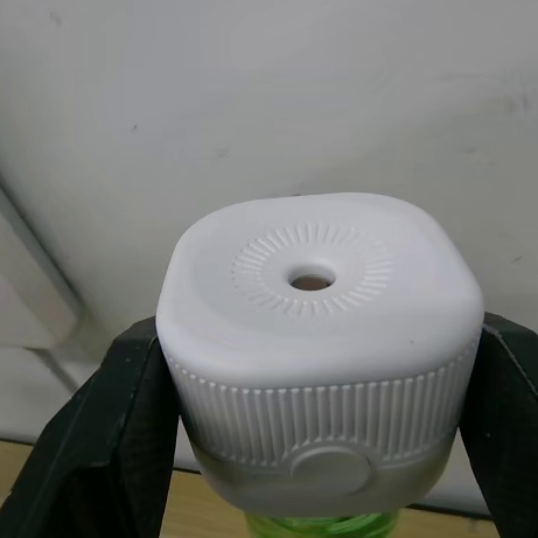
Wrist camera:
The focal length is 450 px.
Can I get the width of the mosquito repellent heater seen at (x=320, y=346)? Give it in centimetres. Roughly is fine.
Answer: It measures about 5 centimetres.
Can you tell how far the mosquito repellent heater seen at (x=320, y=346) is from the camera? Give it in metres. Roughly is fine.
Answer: Approximately 0.07 metres.
